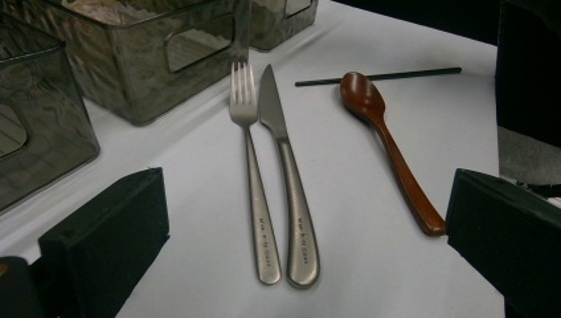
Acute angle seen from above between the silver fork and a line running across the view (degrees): 82°
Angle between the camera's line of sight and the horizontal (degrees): 45°
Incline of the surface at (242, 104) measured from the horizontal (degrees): 3°
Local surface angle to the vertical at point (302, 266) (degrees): 85°
